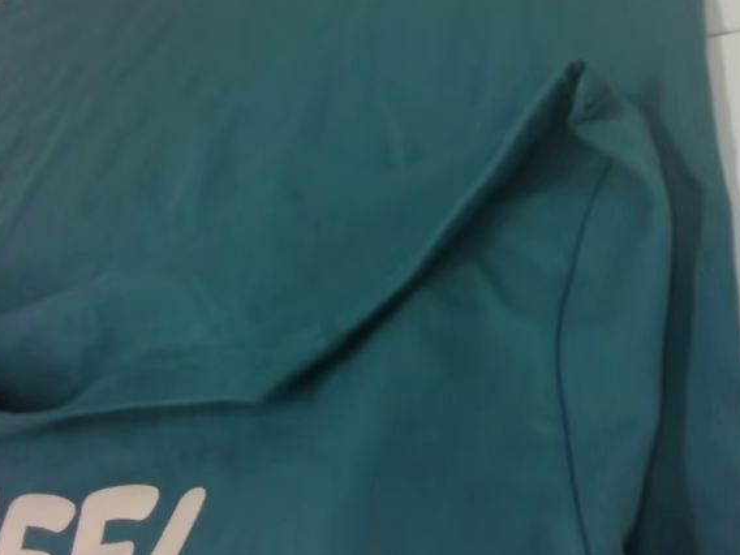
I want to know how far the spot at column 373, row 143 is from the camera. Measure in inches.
About 13.6 in
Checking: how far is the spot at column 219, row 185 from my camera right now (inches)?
About 14.7 in
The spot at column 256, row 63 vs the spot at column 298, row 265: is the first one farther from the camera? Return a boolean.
True
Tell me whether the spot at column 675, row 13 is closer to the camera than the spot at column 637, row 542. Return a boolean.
False
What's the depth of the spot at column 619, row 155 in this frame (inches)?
About 11.3 in
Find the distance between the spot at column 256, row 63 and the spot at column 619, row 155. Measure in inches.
About 8.2 in
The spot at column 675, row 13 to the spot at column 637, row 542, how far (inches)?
About 8.2 in
